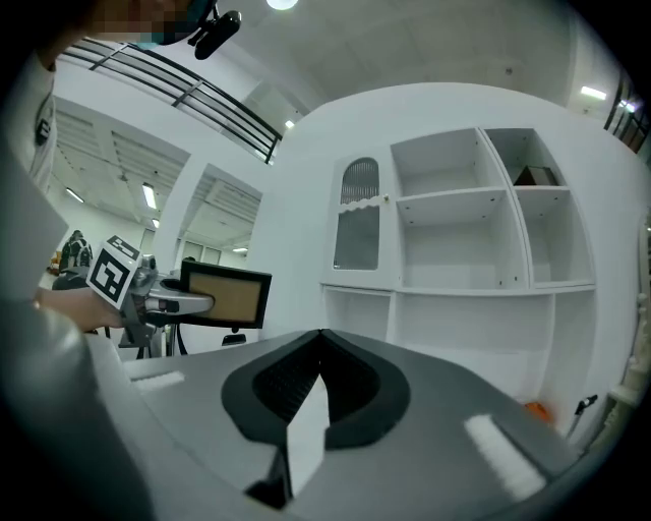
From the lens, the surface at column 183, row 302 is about 17cm away.
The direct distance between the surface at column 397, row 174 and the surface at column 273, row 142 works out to 272cm.
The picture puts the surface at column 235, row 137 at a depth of 181cm.
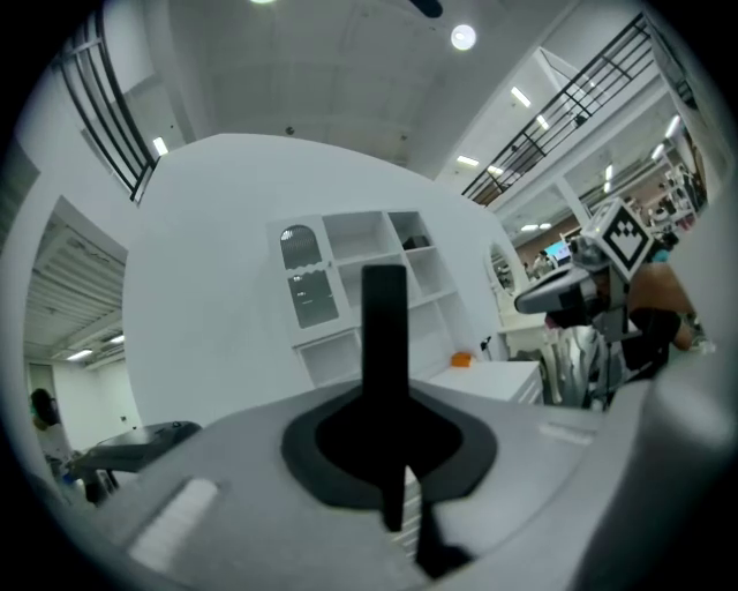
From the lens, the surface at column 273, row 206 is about 118cm away.
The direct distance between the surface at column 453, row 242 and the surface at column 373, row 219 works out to 90cm.
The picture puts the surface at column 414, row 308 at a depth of 129cm.
